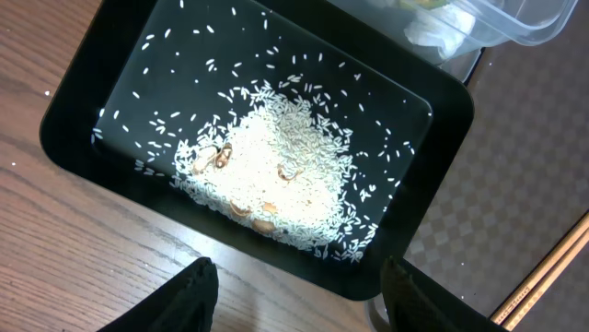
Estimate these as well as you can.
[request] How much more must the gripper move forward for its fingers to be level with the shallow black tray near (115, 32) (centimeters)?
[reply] The shallow black tray near (115, 32) is 16.5 centimeters ahead.
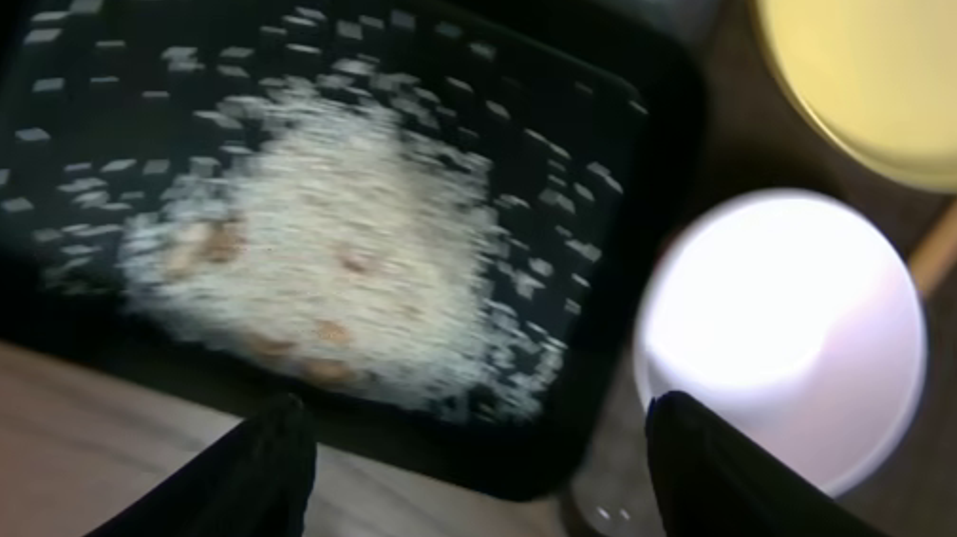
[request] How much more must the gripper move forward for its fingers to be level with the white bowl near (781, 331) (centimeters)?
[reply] The white bowl near (781, 331) is 15.6 centimeters ahead.
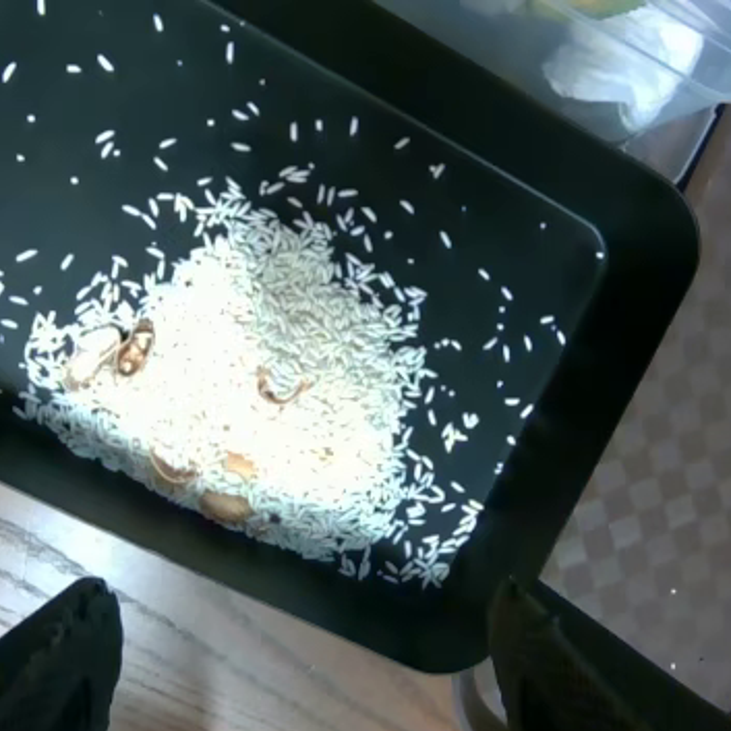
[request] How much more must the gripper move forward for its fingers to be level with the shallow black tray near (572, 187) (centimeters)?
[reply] The shallow black tray near (572, 187) is 18.2 centimeters ahead.
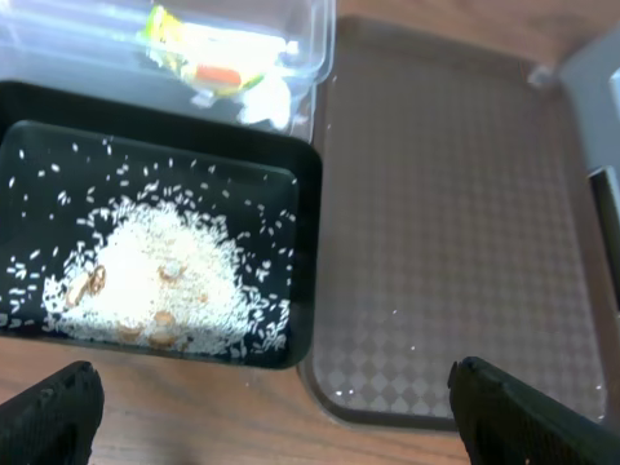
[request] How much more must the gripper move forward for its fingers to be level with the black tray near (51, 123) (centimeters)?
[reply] The black tray near (51, 123) is 28.2 centimeters ahead.
